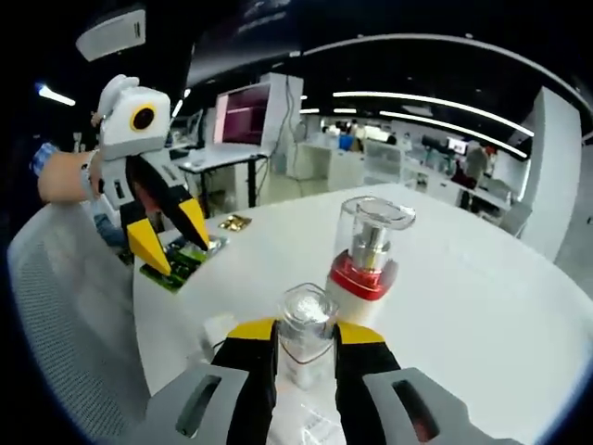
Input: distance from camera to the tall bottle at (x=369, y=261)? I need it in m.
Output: 0.107 m.
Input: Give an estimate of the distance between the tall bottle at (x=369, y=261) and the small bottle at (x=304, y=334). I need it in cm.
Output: The distance is about 5.3 cm.
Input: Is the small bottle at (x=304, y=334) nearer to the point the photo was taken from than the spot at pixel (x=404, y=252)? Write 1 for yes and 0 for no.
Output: 1
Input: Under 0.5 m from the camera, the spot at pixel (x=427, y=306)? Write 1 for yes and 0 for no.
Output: 1
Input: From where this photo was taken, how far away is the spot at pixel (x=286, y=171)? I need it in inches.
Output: About 146.5 in.
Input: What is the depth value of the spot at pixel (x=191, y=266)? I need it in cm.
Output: The camera is 28.0 cm from the spot at pixel (x=191, y=266).
